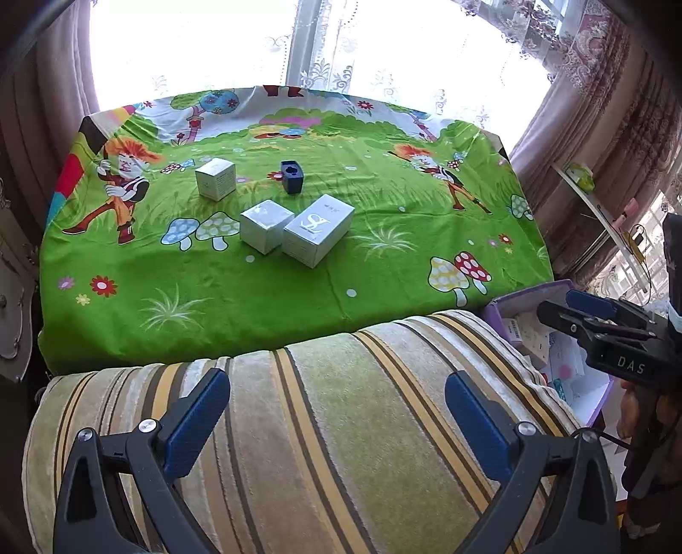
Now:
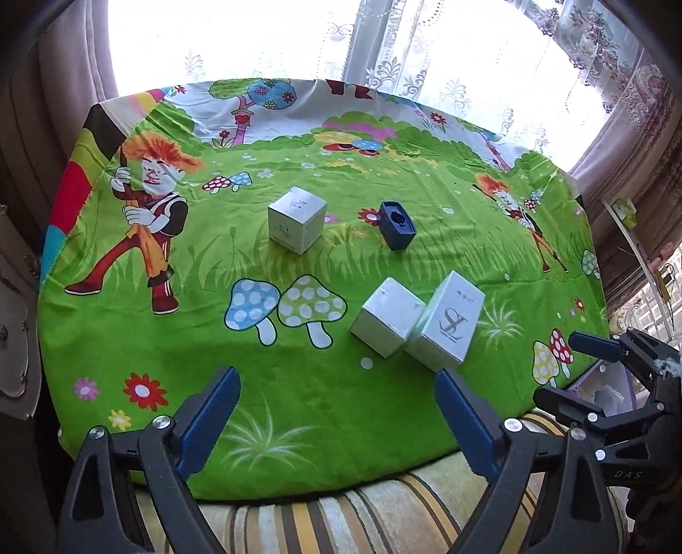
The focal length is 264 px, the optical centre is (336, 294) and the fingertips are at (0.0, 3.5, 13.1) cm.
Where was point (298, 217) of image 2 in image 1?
[211, 172]
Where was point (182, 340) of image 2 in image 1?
[132, 254]
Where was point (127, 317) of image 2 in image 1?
[100, 246]
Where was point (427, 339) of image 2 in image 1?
[288, 231]
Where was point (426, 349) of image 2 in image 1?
[292, 242]
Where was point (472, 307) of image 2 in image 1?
[337, 214]
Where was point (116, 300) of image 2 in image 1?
[95, 236]
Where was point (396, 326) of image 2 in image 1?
[264, 224]
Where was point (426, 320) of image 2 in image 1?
[290, 220]
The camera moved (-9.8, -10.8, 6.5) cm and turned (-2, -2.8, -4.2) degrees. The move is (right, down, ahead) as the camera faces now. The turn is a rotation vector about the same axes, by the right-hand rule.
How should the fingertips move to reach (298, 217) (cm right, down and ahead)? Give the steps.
Same point in image 1: (211, 172)
Lens distortion: too large to triangulate
Depth ≈ 21.7 cm
Right of the camera ≈ -3.2 cm
Down from the camera ≈ -6.6 cm
From the fingertips = (right, down, depth) - fingertips = (-3.2, -6.6, 21.7) - (0.0, 3.5, 13.1) = (-3.2, -10.1, 8.6) cm
Would the fingertips close on that exact spot? no
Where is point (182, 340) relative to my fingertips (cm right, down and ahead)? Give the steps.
Same point in image 1: (132, 254)
Lens distortion: too large to triangulate
Depth ≈ 18.3 cm
Right of the camera ≈ -12.3 cm
Down from the camera ≈ 3.6 cm
From the fingertips = (right, down, depth) - fingertips = (-12.3, 3.6, 18.3) - (0.0, 3.5, 13.1) = (-12.3, 0.1, 5.2) cm
Would the fingertips close on that exact spot? no
